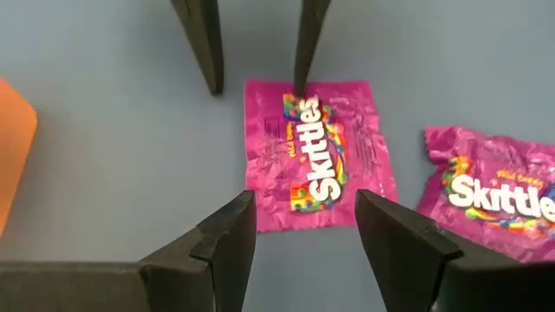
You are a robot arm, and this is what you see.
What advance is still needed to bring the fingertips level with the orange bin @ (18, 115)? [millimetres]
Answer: 41 millimetres forward.
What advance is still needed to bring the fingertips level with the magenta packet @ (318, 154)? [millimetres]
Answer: 37 millimetres forward.
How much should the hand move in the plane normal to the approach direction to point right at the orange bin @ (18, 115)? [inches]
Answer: The gripper should go 5.5 inches to the left and 1.1 inches up.
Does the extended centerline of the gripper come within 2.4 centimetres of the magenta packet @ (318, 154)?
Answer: Yes.
